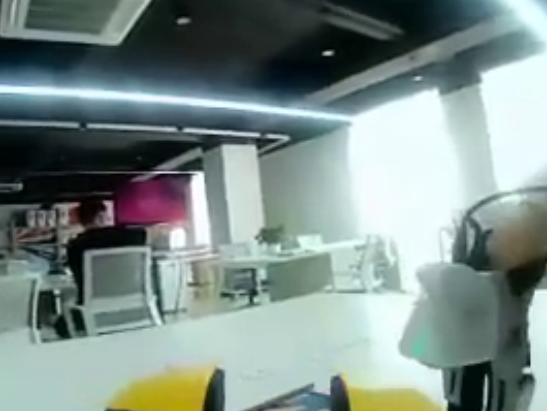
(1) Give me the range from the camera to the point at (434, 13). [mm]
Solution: Somewhere near 3421 mm.
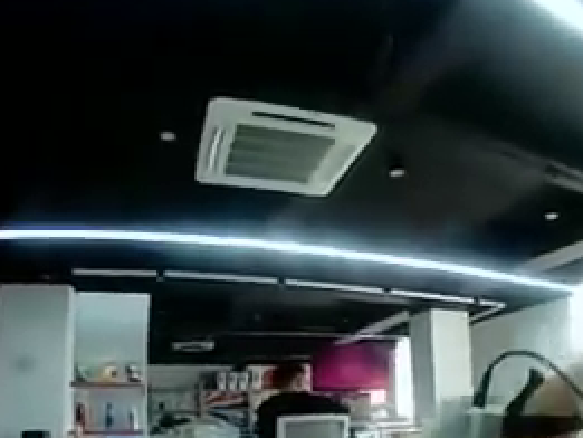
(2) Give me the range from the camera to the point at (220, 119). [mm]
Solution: Somewhere near 2522 mm.
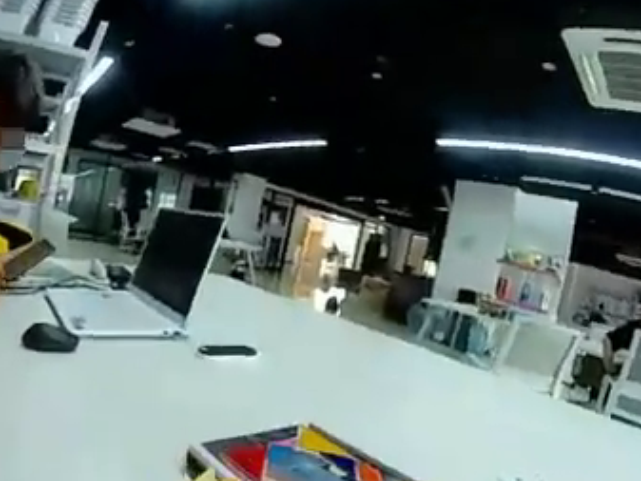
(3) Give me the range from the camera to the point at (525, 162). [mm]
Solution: Somewhere near 4331 mm.
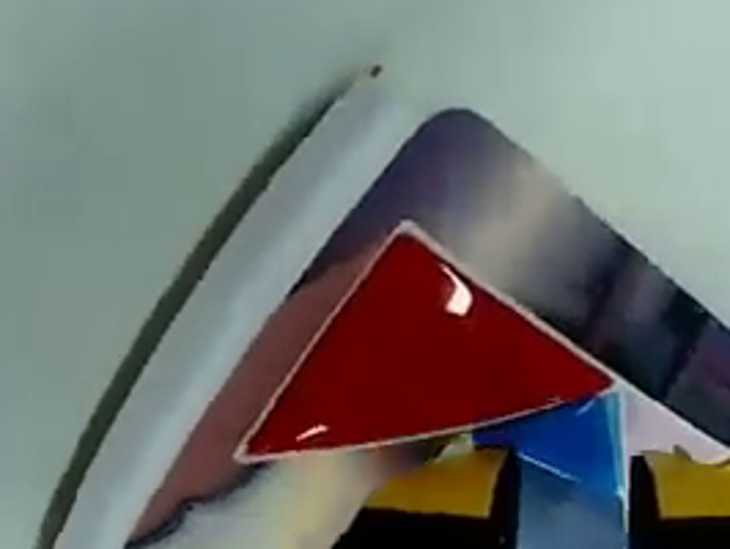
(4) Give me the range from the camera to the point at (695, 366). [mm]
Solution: Somewhere near 125 mm.
